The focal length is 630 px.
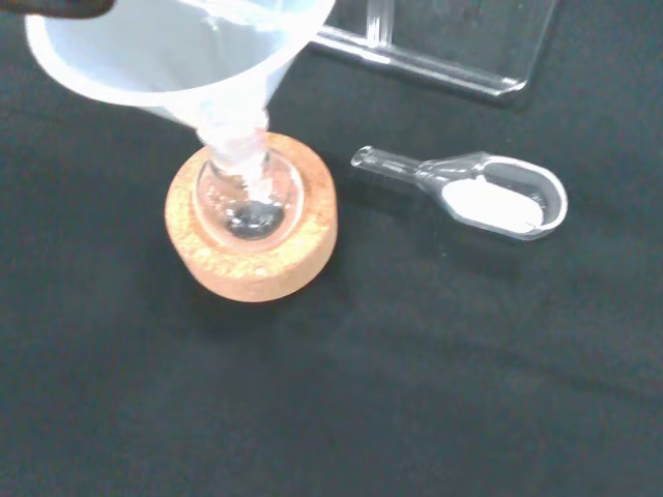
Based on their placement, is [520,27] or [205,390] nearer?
[205,390]

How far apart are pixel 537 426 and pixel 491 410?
0.02 m

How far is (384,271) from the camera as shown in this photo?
310 millimetres

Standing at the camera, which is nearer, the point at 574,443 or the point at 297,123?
the point at 574,443

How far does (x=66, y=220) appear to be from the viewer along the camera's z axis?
323 mm

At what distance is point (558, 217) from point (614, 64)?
0.12m

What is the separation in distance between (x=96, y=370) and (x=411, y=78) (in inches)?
8.90

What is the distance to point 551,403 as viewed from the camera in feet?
0.93

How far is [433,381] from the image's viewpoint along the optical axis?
11.31 inches

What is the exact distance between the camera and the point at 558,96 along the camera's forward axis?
35.3cm

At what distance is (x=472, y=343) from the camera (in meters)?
0.29

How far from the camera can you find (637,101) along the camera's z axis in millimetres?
351

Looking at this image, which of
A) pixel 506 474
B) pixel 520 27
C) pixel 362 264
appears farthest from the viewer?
pixel 520 27

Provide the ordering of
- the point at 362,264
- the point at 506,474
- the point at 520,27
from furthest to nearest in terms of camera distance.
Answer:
the point at 520,27 > the point at 362,264 > the point at 506,474

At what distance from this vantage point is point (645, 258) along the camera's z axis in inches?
12.28

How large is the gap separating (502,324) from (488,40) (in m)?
0.17

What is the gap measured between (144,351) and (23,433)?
60 millimetres

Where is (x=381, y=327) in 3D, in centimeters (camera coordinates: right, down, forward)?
(2.2, 3.7, 29.8)

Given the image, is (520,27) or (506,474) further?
(520,27)

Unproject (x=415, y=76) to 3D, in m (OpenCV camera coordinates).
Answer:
(0.046, -0.099, 0.360)

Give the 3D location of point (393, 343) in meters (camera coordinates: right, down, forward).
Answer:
(0.027, 0.044, 0.295)

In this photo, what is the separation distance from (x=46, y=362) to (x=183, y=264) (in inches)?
2.97

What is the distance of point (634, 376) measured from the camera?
0.29 metres
